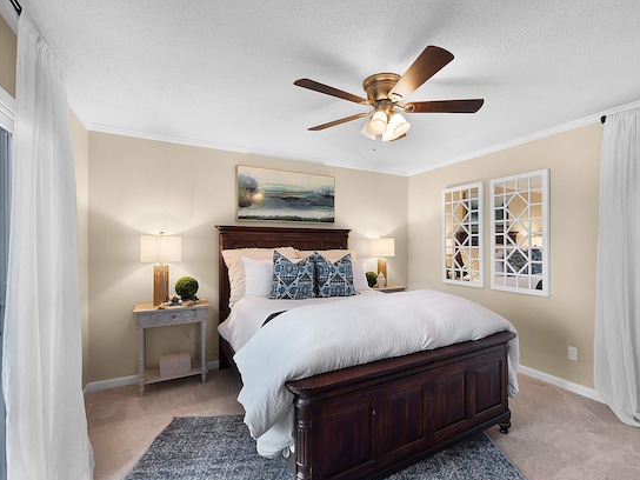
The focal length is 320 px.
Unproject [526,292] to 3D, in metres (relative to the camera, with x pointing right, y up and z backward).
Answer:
(2.23, -0.56, -3.35)

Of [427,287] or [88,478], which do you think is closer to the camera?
[88,478]

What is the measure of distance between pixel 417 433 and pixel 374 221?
10.5 ft

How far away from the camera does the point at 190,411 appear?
2802 millimetres

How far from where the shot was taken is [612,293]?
2.52 metres

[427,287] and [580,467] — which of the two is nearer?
[580,467]

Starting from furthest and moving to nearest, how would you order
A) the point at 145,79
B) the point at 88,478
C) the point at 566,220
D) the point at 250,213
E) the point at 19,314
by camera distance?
the point at 250,213 > the point at 566,220 > the point at 145,79 > the point at 88,478 > the point at 19,314

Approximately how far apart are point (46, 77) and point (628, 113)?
407cm

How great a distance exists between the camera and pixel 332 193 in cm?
444

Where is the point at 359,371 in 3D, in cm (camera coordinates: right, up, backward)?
(22, -72, -177)

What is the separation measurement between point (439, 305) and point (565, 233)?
179cm

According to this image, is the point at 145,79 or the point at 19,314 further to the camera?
the point at 145,79

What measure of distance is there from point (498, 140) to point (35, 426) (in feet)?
14.2

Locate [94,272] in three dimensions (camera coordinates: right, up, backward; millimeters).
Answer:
(-2176, -314, -3295)

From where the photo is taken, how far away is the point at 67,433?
6.09 ft

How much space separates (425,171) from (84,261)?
14.0ft

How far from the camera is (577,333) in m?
2.93

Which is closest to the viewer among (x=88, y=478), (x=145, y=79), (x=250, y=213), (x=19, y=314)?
(x=19, y=314)

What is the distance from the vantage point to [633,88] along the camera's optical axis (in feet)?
7.58

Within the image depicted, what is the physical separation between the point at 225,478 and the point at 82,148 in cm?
303

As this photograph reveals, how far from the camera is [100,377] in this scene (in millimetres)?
3299

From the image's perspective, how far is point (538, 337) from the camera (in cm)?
325

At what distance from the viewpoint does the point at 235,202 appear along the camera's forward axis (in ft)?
12.8
